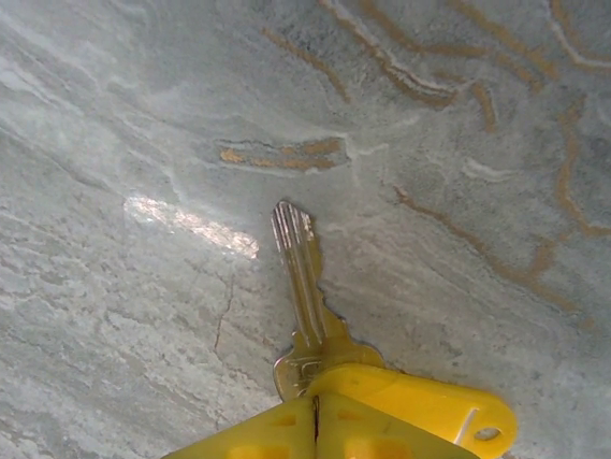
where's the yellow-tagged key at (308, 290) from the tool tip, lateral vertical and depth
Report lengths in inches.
0.1 left, 1.1 up, 0.3 forward
